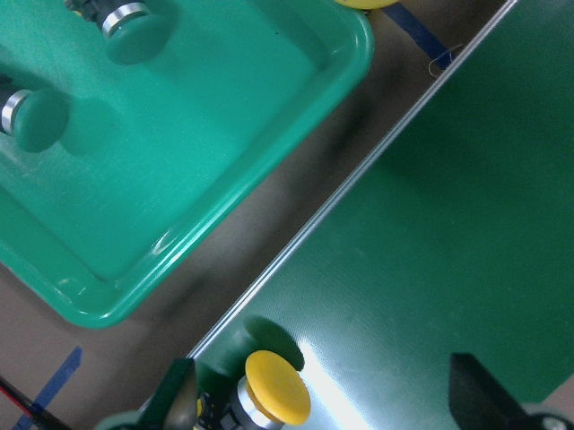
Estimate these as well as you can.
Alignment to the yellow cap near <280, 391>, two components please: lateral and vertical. 1.6 cm left / 3.2 cm down
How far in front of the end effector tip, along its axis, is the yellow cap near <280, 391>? around 3.8 cm
